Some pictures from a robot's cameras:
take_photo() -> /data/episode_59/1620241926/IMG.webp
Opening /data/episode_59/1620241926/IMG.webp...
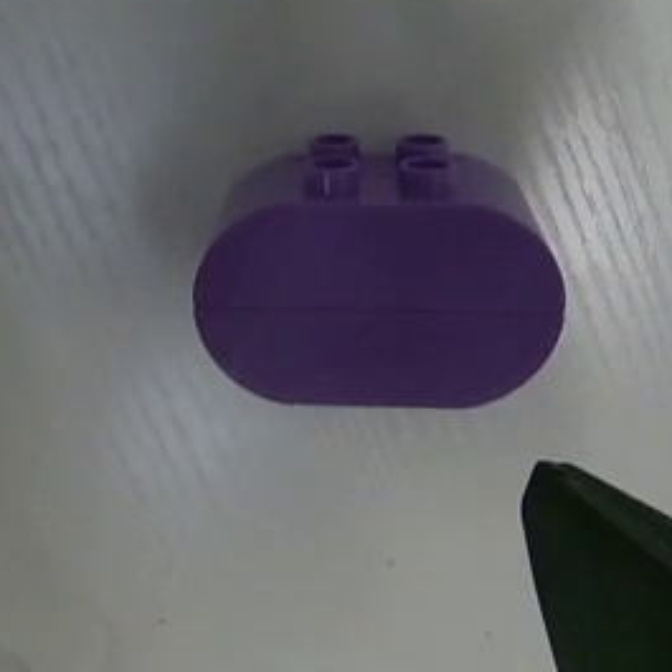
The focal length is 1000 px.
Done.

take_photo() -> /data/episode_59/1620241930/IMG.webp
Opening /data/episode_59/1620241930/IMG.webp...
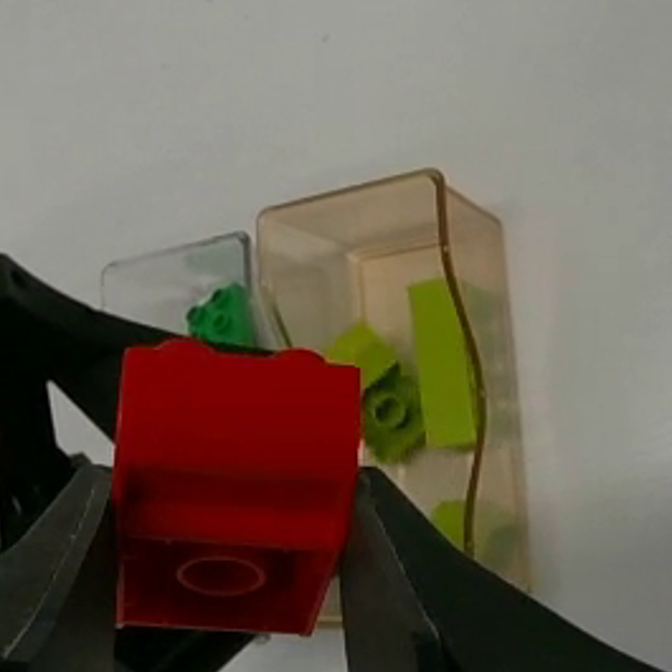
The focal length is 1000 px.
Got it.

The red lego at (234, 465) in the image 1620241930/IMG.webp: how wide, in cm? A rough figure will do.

Around 3 cm across.

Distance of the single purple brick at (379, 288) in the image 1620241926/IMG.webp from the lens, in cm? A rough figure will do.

Close to 16 cm.

